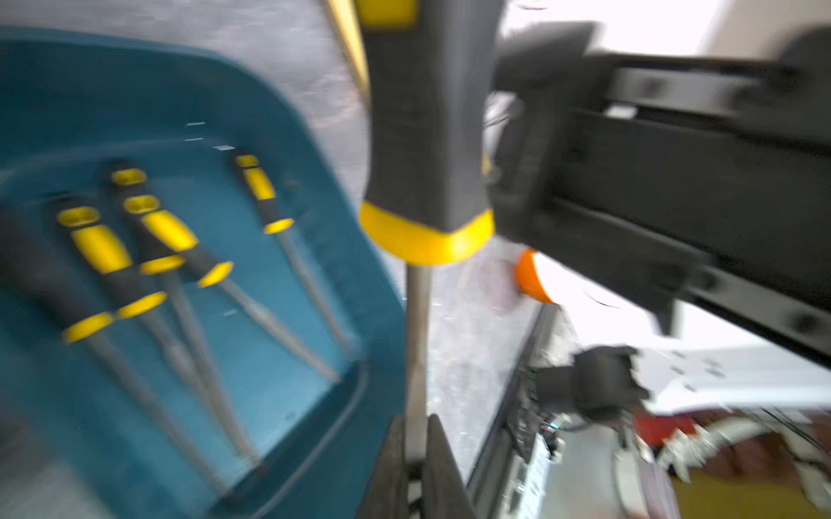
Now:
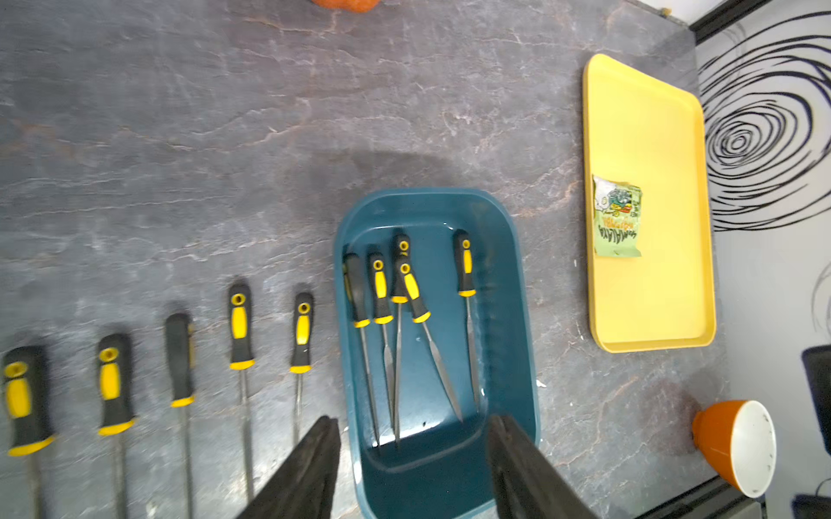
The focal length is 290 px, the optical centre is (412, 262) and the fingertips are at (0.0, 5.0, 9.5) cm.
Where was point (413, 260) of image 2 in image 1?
[162, 192]
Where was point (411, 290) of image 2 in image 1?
[175, 236]
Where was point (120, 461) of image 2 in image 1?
out of view
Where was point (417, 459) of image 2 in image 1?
[299, 464]
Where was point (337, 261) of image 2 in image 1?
out of view
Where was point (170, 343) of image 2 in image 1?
out of view
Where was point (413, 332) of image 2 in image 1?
[216, 304]
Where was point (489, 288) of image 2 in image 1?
[304, 209]
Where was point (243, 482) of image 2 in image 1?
out of view
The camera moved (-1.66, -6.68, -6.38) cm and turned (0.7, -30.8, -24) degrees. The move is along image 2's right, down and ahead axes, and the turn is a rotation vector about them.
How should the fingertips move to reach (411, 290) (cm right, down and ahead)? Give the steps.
In image 1: (175, 236)
Lens distortion: small
Without the rotation = (175, 236) rotated by (-0.7, 30.8, 24) degrees = (388, 198)
Parallax in y = 198 − 290 = -92 px
Pixels from centre = 198 − 262 = -64 px
Depth = (focal length × move down − pixels from centre × move ahead) / parallax = (290 × (-6.68) − (-64) × (-6.38)) / (-92) = (-1937.2 − 408.32) / (-92) = -2345.52 / (-92) = 25.5 cm
Right of the camera ≈ -0.1 cm
Down from the camera ≈ 2.3 cm
From the fingertips = (right, down, depth) − fingertips = (-0.1, 2.3, 25.5) − (0.0, 5.0, 9.5) = (-0.1, -2.7, 16.0) cm
Would the fingertips close on that exact spot? no
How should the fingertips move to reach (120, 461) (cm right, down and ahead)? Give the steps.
In image 1: out of view, so can't triangulate
Depth by eye ≈ 20.3 cm
Right of the camera ≈ -20.5 cm
Down from the camera ≈ 13.1 cm
From the fingertips = (right, down, depth) − fingertips = (-20.5, 13.1, 20.3) − (0.0, 5.0, 9.5) = (-20.5, 8.1, 10.8) cm
Would the fingertips close on that exact spot? no
